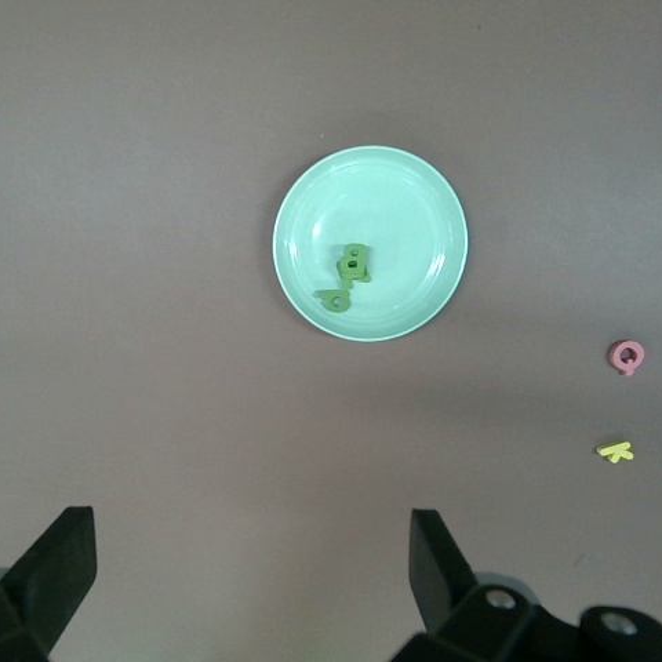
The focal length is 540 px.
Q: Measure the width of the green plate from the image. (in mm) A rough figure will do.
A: around 200mm
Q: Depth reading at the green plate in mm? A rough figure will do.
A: around 564mm
